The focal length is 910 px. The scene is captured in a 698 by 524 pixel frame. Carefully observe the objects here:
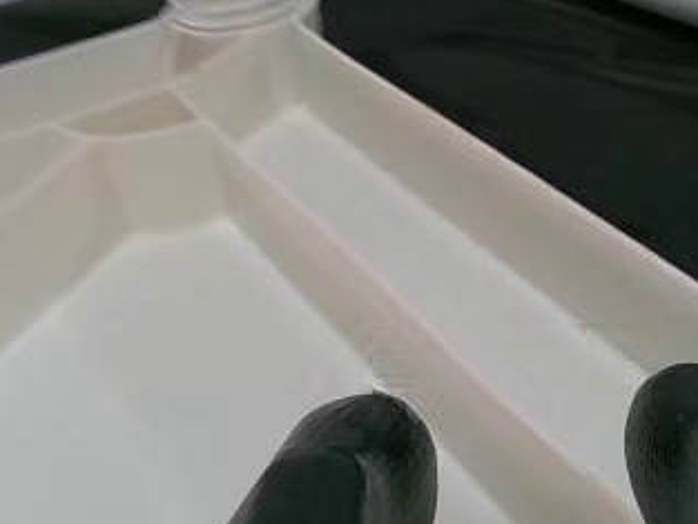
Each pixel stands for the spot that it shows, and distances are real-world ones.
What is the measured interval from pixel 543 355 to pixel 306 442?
10.5 centimetres

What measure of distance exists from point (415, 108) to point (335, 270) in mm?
48

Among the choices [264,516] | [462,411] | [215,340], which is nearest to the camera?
[264,516]

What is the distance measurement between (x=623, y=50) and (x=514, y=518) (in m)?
0.191

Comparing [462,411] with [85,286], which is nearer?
[462,411]

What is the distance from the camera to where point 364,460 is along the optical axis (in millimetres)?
80

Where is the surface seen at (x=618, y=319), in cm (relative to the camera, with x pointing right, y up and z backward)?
(5.6, -1.2, -18.2)

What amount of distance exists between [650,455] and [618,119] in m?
0.173

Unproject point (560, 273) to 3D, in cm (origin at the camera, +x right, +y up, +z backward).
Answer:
(4.7, -0.3, -19.7)

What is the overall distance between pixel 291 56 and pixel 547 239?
102mm

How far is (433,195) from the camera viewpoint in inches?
9.03

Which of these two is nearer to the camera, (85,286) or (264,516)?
(264,516)

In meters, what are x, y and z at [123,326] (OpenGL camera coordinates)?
(-0.052, -0.016, -0.218)

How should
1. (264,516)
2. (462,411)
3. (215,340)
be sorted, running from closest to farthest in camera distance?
(264,516) < (462,411) < (215,340)

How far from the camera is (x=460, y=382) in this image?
0.170m

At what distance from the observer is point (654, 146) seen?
23.2 cm

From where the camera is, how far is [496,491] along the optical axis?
0.504 feet

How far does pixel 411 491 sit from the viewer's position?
0.088m

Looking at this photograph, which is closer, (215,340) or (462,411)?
(462,411)

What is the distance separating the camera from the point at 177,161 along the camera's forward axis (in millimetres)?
246

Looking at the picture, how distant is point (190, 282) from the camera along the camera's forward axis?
0.755 ft

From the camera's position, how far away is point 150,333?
216mm

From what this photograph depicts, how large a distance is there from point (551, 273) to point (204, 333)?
0.081 m
